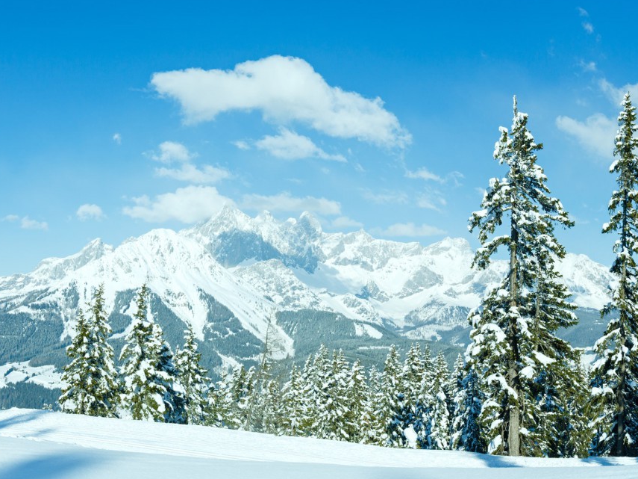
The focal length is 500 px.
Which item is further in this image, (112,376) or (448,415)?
(448,415)

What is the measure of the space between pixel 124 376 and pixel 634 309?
101ft

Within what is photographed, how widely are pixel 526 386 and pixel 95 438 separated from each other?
50.3 ft

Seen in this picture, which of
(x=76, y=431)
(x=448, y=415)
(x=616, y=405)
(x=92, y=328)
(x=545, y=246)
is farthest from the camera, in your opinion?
(x=448, y=415)

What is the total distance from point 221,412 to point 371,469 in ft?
157

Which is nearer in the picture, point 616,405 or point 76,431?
point 76,431

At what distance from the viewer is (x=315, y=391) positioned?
162 feet

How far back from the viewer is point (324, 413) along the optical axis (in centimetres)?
4503

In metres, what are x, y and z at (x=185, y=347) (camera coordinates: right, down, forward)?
(-11.59, 9.39, 41.76)

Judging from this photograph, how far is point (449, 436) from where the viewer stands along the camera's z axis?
43759mm

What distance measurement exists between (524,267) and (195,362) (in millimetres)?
30635

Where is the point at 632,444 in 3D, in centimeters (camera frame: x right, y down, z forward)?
(1342, 887, 2268)

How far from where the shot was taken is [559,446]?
23.5 m

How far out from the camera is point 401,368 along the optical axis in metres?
49.6

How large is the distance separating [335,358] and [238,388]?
16821 mm

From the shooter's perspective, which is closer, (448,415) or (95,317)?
(95,317)

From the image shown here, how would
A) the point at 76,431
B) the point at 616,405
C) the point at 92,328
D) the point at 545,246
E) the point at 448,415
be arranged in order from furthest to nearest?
the point at 448,415 > the point at 92,328 > the point at 616,405 > the point at 545,246 > the point at 76,431

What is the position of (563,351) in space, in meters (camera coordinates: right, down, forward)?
(9.98, 4.66, 21.50)

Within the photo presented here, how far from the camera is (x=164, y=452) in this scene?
10.7 meters

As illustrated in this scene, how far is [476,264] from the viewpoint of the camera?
20390 mm

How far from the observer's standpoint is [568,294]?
2102 cm

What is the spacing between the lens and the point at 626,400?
22.8 m

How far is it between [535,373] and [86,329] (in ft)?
91.0
